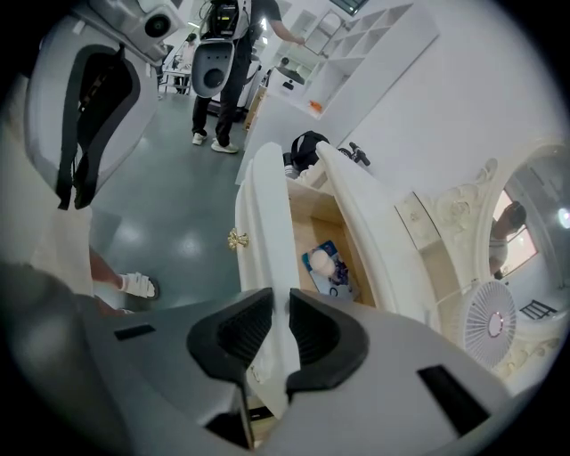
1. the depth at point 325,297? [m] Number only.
0.086
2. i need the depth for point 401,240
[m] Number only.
0.254
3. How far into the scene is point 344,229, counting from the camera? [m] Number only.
0.369
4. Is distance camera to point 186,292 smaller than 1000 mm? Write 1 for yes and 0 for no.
1
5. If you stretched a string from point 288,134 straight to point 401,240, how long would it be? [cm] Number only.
88.0
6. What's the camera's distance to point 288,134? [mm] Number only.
801
